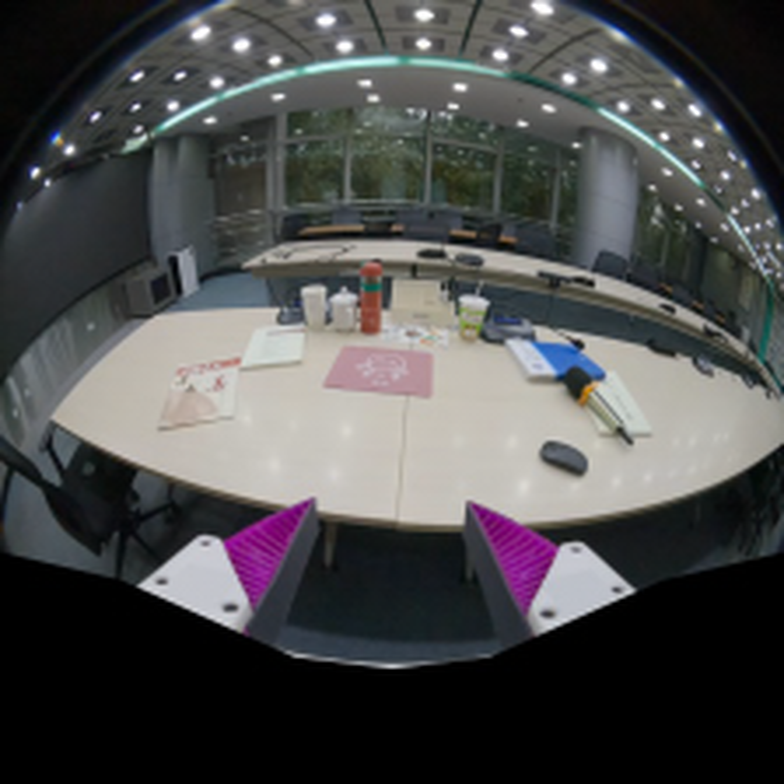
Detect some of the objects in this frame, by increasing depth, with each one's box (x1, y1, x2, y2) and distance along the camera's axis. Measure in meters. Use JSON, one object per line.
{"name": "red and white magazine", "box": [158, 357, 242, 430], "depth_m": 0.681}
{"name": "white notebook", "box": [588, 371, 651, 438], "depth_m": 0.758}
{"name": "pink mat", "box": [326, 346, 434, 399], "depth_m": 0.796}
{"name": "red bottle", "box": [360, 259, 382, 332], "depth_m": 0.862}
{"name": "blue folder", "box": [532, 343, 606, 382], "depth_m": 0.863}
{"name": "white and green cup", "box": [458, 294, 490, 340], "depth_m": 0.867}
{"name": "white notebook", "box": [242, 326, 304, 368], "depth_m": 0.882}
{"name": "white cup", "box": [301, 284, 326, 329], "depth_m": 0.902}
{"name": "white cup", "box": [329, 287, 357, 332], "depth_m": 0.910}
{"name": "black office chair", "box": [402, 220, 448, 245], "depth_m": 2.755}
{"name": "black office chair", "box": [476, 224, 500, 248], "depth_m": 2.848}
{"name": "black office chair", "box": [592, 248, 626, 280], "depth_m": 2.928}
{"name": "black office chair", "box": [514, 224, 556, 262], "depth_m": 3.023}
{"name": "black office chair", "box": [276, 214, 308, 242], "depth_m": 4.091}
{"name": "black office chair", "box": [332, 206, 360, 224], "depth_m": 4.147}
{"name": "black office chair", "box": [396, 206, 427, 228], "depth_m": 4.196}
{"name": "black office chair", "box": [430, 210, 462, 231], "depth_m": 4.378}

